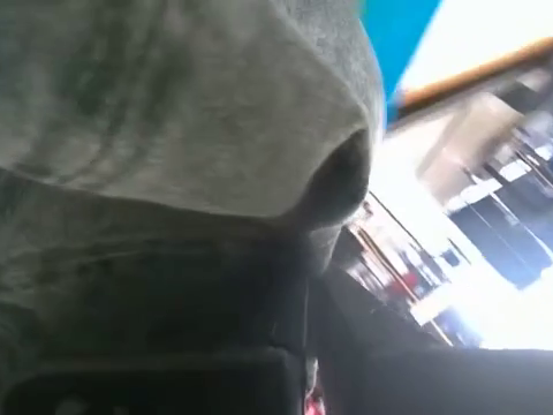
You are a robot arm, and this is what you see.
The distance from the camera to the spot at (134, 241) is 9 centimeters.
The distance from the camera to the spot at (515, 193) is 390 centimeters.
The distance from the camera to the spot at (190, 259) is 10 centimeters.
